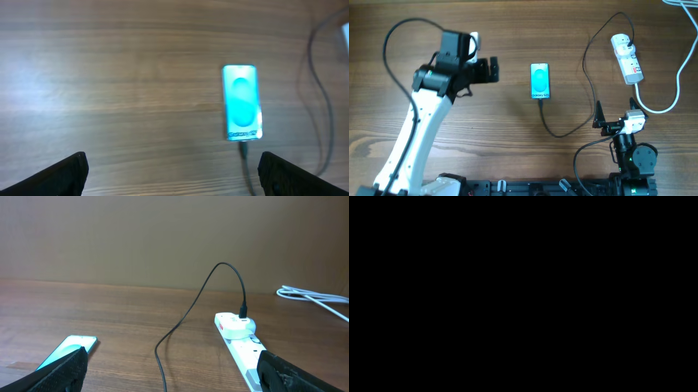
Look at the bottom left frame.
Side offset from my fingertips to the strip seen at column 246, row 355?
right 132 mm
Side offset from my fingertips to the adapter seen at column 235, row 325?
right 122 mm
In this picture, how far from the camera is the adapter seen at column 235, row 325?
~350 mm
